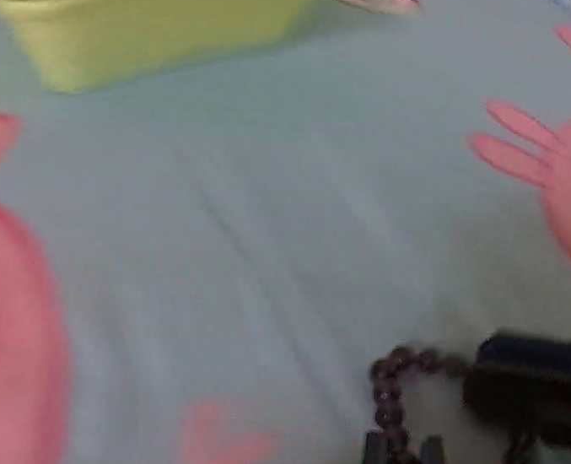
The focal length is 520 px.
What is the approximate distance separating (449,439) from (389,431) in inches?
0.70

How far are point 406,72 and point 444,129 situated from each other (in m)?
0.06

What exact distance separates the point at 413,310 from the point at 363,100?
12.1 cm

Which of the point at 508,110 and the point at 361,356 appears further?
the point at 508,110

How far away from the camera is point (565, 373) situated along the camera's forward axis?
0.11m

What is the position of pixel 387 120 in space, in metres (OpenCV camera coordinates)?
(0.044, -0.052, 0.231)

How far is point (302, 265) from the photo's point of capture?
0.539 feet

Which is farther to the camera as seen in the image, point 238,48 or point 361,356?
point 238,48

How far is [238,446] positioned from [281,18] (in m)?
0.21

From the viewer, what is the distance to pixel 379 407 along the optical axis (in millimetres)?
130

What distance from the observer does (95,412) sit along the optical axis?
0.12m

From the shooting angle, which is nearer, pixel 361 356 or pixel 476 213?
pixel 361 356

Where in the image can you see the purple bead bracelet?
(393,390)

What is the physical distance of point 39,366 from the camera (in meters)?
0.13

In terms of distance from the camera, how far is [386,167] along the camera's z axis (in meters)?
0.20

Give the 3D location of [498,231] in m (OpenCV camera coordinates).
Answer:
(0.080, -0.002, 0.187)

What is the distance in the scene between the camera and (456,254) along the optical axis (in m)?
0.17

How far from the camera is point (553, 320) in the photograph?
0.16 meters
